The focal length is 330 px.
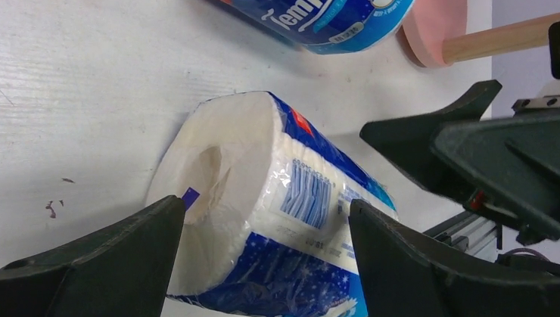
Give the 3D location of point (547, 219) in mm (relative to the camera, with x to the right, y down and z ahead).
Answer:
(125, 28, 153)

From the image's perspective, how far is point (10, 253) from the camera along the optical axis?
0.491 ft

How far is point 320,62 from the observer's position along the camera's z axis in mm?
299

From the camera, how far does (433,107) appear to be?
1.524 ft

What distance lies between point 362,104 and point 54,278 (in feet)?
1.055

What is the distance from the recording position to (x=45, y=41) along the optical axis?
159 millimetres

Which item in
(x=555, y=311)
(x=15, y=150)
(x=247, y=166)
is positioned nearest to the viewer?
(x=555, y=311)

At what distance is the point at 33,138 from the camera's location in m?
0.156

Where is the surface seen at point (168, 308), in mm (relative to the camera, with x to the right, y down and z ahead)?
(-71, 95, 203)

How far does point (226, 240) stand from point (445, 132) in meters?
0.112

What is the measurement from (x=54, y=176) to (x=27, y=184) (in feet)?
0.039

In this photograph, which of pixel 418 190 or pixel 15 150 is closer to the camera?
pixel 15 150

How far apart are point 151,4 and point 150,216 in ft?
0.465

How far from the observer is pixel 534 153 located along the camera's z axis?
0.158m

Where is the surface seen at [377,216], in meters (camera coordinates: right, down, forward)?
(0.034, 0.020, 0.114)

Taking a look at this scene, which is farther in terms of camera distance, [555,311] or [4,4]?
[4,4]

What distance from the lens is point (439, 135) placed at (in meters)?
0.154

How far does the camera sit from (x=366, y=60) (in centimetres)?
35.0

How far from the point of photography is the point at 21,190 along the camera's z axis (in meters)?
0.152

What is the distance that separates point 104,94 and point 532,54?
2.490ft

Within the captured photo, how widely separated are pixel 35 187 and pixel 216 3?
0.516 feet

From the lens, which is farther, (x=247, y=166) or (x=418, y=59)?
(x=418, y=59)

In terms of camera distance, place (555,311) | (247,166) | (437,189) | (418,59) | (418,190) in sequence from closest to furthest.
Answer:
(555,311)
(247,166)
(437,189)
(418,59)
(418,190)
